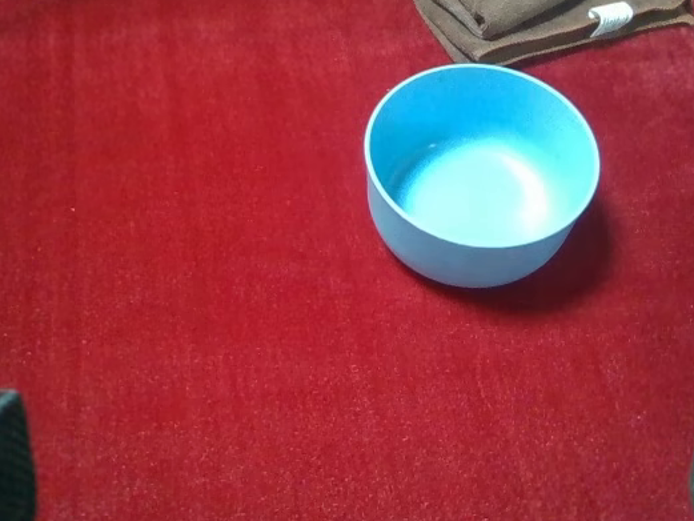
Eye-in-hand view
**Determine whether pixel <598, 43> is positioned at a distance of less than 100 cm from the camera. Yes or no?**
yes

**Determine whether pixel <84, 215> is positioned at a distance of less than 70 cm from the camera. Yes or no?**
yes

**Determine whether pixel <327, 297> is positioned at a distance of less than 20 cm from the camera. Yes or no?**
no

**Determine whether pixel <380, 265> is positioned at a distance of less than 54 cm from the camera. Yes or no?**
yes

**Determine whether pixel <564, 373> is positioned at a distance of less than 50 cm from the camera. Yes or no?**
yes

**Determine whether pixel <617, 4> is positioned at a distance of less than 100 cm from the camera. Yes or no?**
yes

